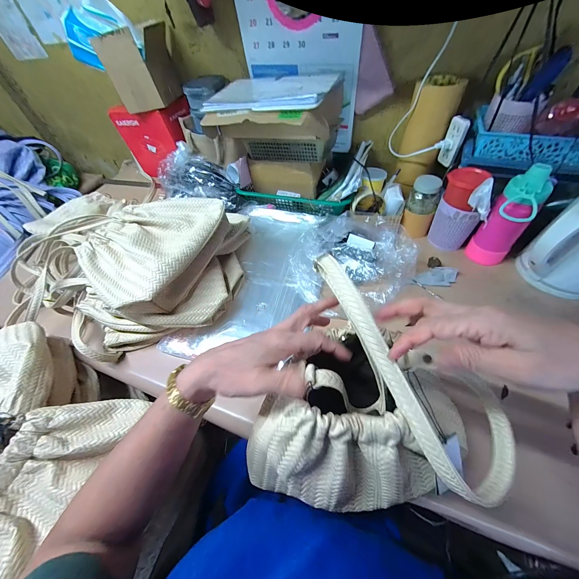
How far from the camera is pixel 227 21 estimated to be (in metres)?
0.662

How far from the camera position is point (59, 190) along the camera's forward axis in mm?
990

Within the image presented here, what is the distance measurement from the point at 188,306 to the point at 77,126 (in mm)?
1292

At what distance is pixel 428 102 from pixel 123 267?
28.85 inches

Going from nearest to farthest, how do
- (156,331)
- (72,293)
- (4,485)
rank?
(4,485) → (156,331) → (72,293)

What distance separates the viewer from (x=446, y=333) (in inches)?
7.83

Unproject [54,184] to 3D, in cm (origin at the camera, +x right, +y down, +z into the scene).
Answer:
(-94.9, -42.6, 100.7)

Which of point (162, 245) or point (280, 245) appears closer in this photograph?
point (162, 245)

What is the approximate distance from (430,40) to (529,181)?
1.248 feet

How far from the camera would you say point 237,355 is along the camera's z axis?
0.238 meters

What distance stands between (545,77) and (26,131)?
6.299 ft

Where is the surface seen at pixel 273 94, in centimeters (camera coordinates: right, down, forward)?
(-3.7, -44.1, 56.2)

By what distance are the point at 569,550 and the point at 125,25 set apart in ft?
4.287

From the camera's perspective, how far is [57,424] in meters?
0.354

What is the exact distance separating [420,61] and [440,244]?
1.387ft

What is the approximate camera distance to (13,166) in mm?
942

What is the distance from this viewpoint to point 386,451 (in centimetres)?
22.8

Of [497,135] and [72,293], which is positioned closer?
[497,135]

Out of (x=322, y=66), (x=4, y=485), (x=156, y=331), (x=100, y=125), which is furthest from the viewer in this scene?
(x=100, y=125)

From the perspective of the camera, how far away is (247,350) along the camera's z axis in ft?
0.783

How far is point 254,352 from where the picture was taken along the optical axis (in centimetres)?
23.6

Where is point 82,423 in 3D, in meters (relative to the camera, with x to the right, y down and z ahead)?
(-0.308, 0.199, 0.370)
